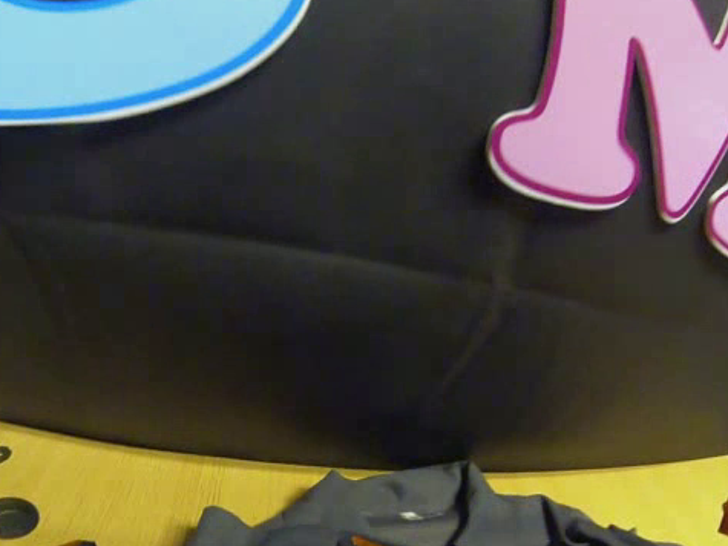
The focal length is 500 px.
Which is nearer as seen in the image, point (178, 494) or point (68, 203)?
point (68, 203)

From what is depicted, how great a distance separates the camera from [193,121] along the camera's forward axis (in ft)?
0.861

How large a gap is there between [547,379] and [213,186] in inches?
13.11

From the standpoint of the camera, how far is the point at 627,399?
0.449m

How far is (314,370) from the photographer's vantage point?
0.372 meters

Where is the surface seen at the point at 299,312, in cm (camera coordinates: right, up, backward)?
(-4.5, -3.1, -34.0)

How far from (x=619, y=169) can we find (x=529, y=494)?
384mm

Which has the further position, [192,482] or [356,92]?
[192,482]

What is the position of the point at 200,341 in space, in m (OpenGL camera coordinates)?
(-0.120, -0.057, -0.342)

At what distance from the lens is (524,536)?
1.324 feet

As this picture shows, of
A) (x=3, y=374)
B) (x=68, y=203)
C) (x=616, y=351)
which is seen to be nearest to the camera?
(x=68, y=203)

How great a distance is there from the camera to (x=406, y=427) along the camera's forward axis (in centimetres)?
42.6

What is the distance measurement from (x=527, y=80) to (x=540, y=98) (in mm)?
15

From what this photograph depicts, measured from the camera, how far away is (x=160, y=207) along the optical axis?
0.284m

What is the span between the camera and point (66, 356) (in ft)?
1.092

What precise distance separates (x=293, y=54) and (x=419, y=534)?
429 mm

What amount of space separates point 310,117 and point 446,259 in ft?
0.456

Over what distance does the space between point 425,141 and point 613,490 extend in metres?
0.503

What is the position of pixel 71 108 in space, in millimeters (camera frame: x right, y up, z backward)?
(-163, 119, -239)

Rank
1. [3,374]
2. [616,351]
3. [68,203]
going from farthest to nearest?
[616,351] → [3,374] → [68,203]

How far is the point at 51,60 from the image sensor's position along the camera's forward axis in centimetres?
22.3

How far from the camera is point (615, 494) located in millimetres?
482
